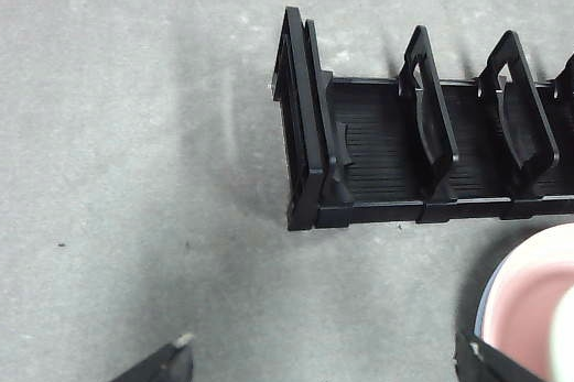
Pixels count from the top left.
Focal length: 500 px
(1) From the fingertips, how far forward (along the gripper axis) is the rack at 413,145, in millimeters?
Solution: about 266mm
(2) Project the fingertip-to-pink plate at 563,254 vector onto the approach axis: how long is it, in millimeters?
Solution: about 221mm
